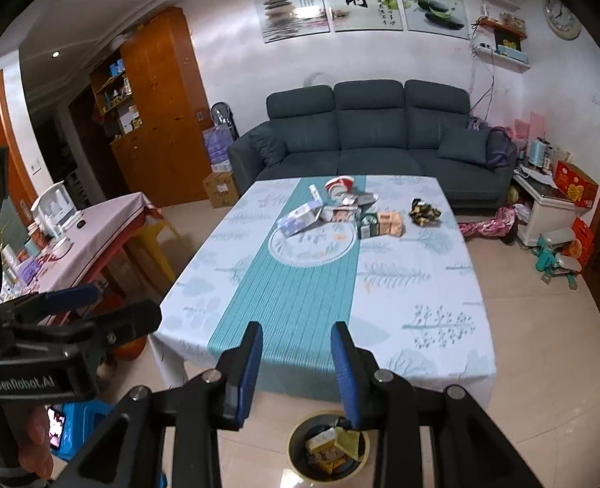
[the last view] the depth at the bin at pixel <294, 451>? 55.0 cm
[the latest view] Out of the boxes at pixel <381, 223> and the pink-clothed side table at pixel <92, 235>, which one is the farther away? the pink-clothed side table
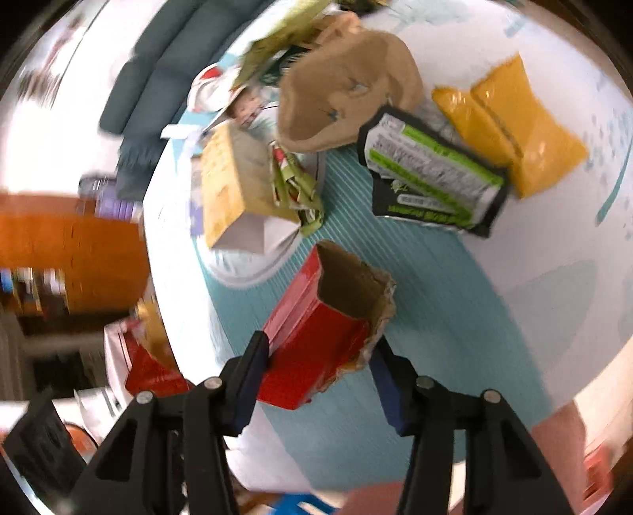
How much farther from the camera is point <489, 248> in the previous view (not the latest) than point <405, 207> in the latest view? 113.4 cm
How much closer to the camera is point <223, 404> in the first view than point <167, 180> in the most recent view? 32.3 cm
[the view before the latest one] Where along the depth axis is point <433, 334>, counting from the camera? 32.5 cm
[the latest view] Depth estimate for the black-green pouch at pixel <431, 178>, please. 9.8 cm
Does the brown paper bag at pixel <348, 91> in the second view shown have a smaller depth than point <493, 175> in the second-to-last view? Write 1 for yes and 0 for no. 1
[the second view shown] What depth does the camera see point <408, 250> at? 14.2 cm
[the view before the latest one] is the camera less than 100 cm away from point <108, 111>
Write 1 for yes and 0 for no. 0
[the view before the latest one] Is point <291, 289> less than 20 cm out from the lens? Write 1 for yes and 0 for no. 0
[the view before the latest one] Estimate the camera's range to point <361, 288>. 43.0 cm
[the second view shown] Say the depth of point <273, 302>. 20.4 cm
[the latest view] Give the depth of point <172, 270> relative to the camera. 33.8 cm
